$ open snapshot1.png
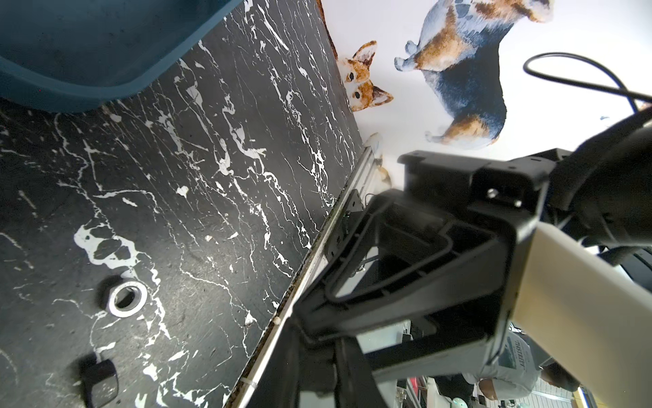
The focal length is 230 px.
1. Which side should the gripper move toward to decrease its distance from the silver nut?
Left.
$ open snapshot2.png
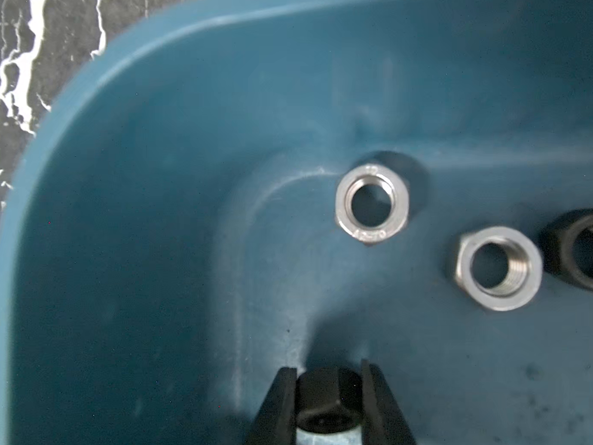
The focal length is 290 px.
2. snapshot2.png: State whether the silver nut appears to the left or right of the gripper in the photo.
Right.
